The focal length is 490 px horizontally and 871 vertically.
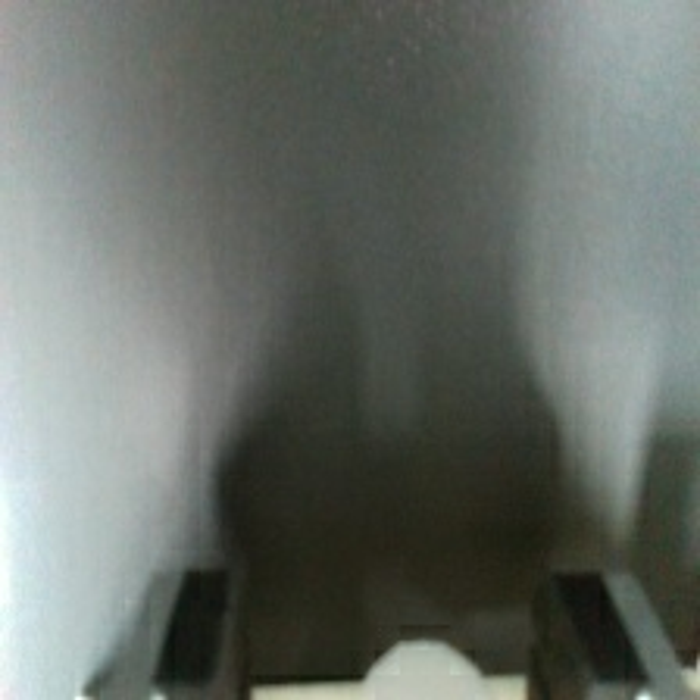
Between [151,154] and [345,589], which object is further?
[345,589]

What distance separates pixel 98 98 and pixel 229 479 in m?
0.039

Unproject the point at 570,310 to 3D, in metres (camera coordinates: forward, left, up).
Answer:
(0.080, -0.035, 0.003)

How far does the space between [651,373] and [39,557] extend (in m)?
0.107

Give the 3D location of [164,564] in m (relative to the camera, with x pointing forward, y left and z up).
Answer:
(0.088, 0.034, -0.022)

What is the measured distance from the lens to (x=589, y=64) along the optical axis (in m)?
0.070

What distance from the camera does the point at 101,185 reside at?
0.071 metres

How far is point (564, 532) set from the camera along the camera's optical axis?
3.59 inches

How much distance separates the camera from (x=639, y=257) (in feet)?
0.256

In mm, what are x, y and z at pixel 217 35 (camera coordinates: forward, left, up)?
(66, 18, 23)

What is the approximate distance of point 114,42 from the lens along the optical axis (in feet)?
0.216

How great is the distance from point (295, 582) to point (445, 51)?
2.28 inches

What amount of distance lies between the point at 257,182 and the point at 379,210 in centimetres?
1.8

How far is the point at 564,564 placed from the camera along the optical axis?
0.093 m

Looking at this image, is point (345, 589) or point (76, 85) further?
point (345, 589)

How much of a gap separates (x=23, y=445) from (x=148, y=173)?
3.5 centimetres

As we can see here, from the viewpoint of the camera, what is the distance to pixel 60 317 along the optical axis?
75mm

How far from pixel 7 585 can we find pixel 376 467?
0.219ft

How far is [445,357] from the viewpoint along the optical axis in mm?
81

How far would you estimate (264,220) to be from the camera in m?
0.073
